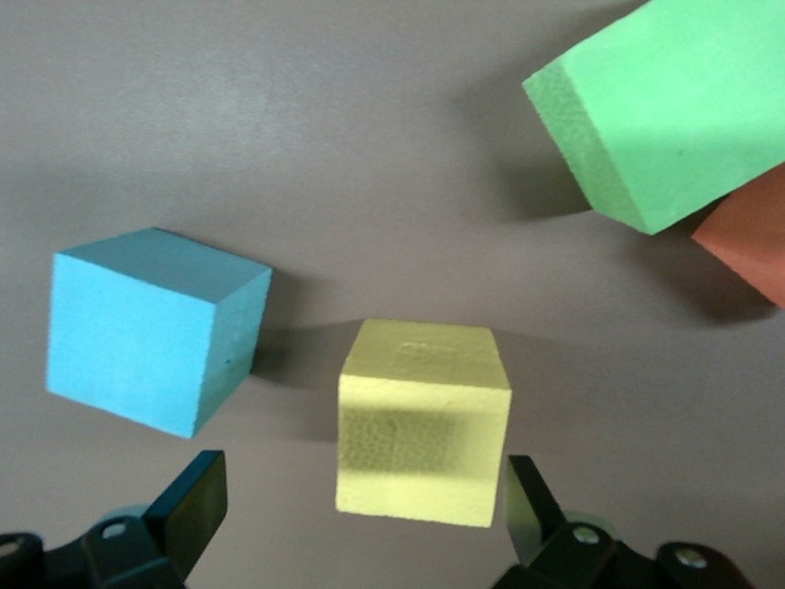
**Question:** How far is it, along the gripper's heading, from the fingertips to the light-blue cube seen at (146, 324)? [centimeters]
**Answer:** 1.1 cm

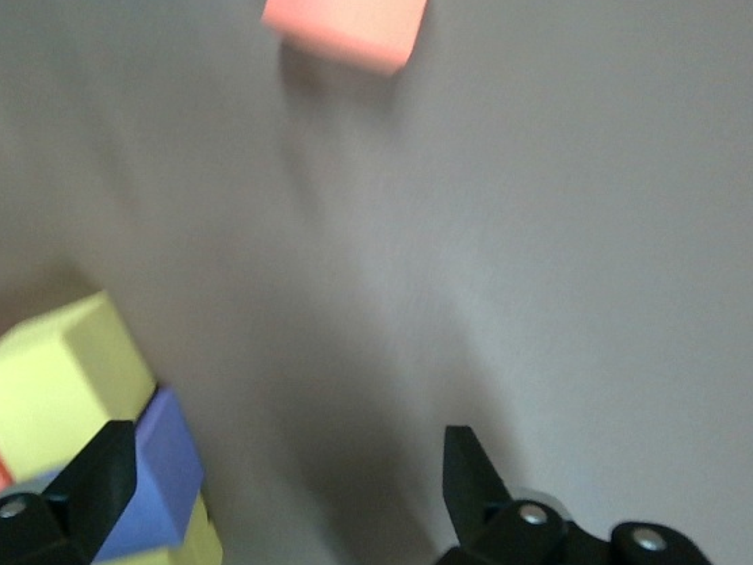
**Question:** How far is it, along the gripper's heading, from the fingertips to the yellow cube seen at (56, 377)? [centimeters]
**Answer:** 8.4 cm

